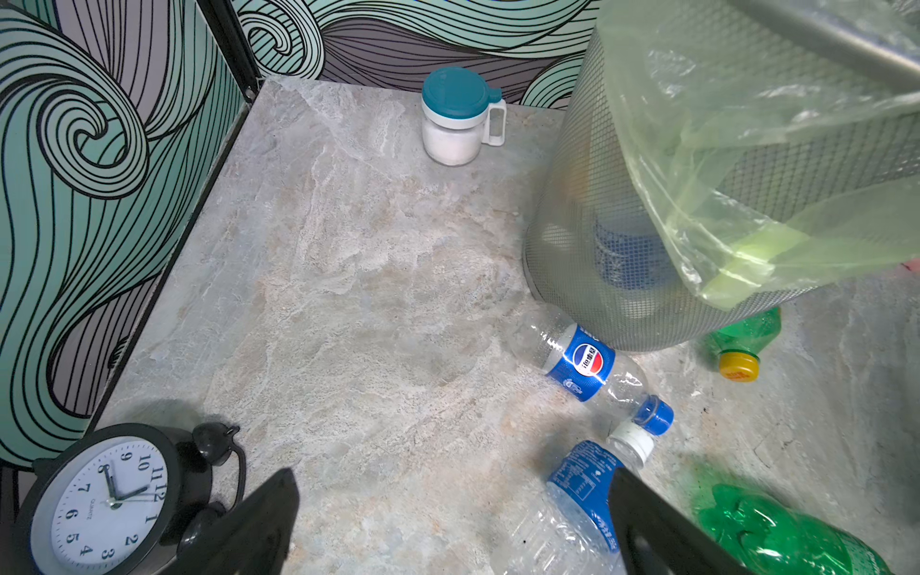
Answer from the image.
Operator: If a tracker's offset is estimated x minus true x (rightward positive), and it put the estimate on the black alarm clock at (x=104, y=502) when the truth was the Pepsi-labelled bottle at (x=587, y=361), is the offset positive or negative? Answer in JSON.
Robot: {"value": "negative"}
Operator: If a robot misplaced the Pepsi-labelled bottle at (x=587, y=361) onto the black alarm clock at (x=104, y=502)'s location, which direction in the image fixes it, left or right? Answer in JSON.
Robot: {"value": "right"}
